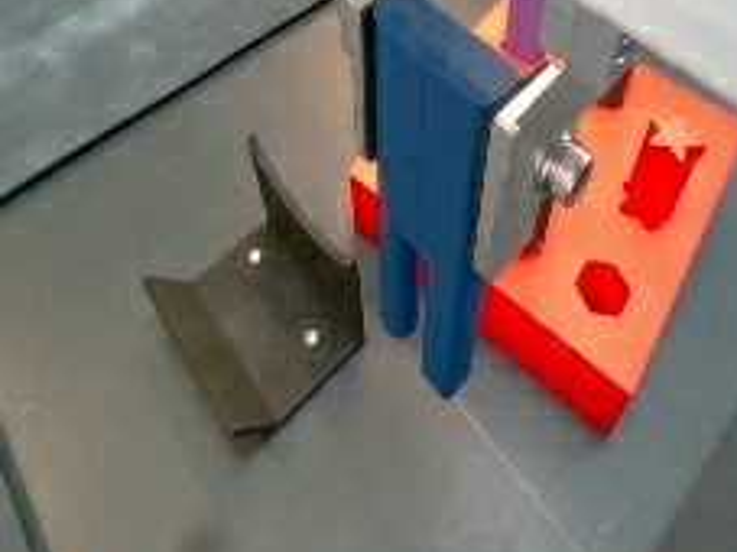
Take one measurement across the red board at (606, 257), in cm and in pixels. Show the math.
Actual size ≈ 23.4 cm
Edge pixels: (539, 379), (697, 96)
Size in pixels = √((697 − 539)² + (379 − 96)²) = 324 px
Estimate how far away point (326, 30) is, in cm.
54.6
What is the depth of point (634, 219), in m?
0.36
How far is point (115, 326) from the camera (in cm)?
38.5
